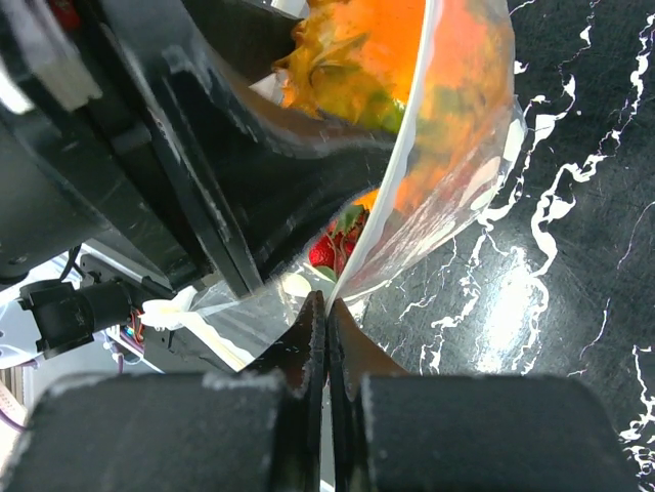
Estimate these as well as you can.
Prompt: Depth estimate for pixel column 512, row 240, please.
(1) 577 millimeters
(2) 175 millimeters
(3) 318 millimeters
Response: (3)

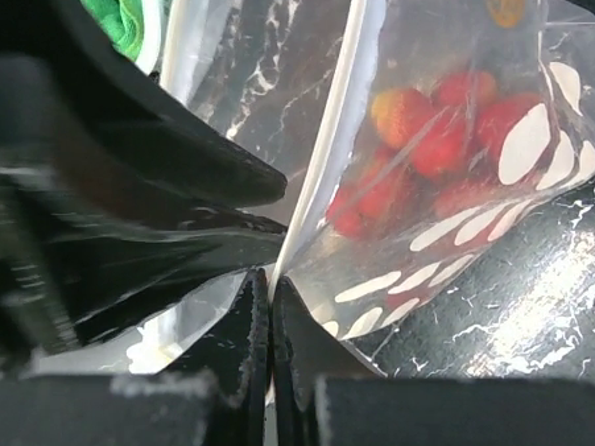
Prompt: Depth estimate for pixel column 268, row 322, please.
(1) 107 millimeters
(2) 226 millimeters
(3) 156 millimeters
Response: (1)

